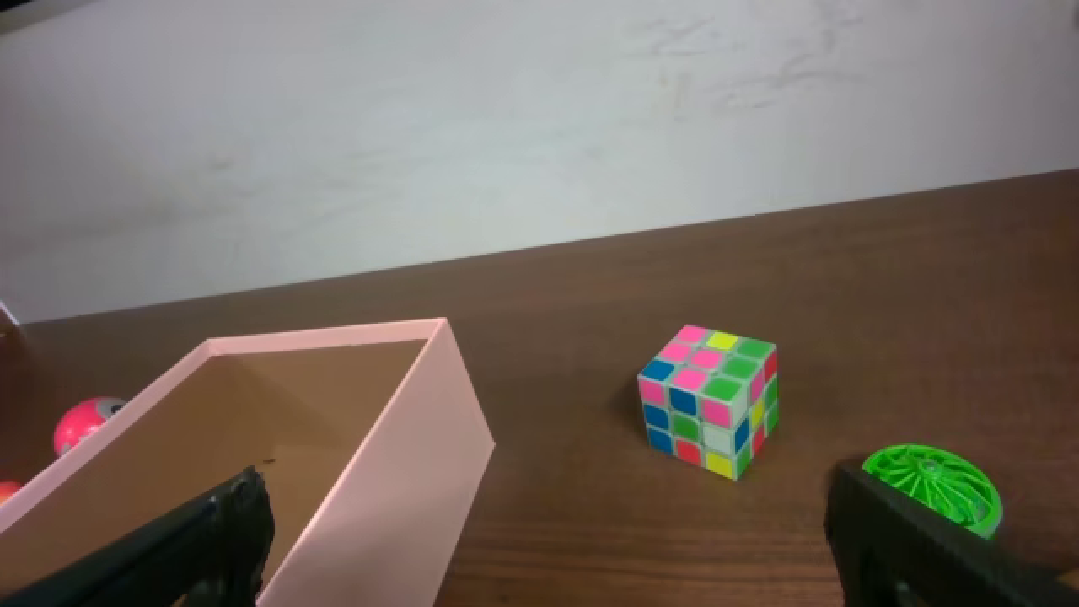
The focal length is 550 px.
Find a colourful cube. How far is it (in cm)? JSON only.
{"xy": [710, 378], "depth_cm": 28.8}
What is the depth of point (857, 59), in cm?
50.3
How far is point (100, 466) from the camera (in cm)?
29.6
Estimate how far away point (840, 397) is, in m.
0.33
